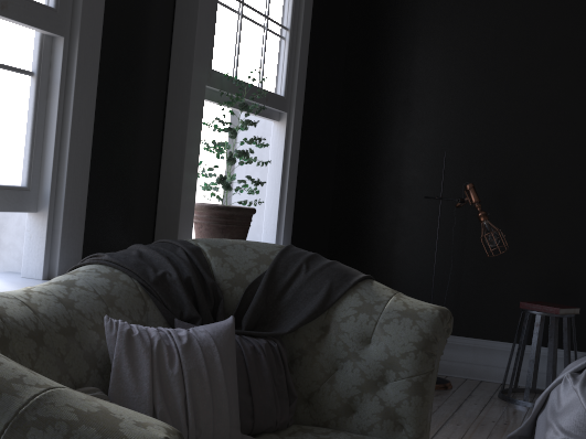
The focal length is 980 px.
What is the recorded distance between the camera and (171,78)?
516 cm

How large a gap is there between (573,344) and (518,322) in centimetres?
46

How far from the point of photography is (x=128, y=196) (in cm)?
489

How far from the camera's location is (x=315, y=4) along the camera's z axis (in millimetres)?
7335

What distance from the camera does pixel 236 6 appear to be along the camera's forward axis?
572 cm

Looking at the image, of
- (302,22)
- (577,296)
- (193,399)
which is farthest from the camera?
(577,296)

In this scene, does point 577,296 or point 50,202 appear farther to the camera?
point 577,296

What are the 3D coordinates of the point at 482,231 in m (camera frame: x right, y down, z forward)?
(1.39, 0.08, 7.09)

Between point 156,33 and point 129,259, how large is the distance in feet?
5.43

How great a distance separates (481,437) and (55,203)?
3.07 metres

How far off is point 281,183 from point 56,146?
9.12ft

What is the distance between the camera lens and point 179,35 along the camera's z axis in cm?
515

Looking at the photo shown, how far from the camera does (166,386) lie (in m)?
3.26

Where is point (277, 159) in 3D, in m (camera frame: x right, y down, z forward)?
(-0.10, -0.41, 6.67)

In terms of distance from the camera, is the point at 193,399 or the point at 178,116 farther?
the point at 178,116

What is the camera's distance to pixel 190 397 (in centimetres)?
325

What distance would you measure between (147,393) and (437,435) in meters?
3.02

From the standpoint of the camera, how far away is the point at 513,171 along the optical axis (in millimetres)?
7764

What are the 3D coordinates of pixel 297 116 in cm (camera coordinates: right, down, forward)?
(3, -71, 676)

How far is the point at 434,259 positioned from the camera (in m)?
7.96

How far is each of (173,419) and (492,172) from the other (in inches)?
201

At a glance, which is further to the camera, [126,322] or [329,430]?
[329,430]

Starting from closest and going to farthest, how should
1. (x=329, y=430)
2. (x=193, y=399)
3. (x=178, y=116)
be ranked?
1. (x=193, y=399)
2. (x=329, y=430)
3. (x=178, y=116)
